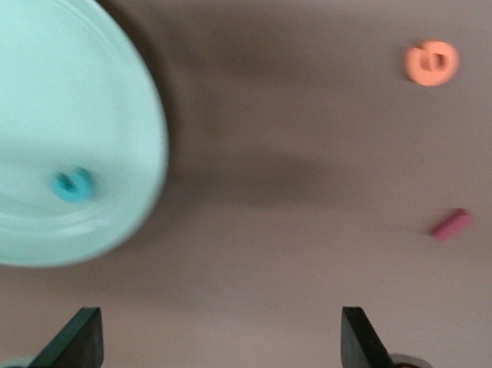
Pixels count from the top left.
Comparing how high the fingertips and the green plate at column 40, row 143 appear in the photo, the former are lower.
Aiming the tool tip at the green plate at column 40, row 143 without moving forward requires 12.1 cm to the left and 6.6 cm up.
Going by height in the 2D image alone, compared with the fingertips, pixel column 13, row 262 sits higher.
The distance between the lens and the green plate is 25.2 cm.
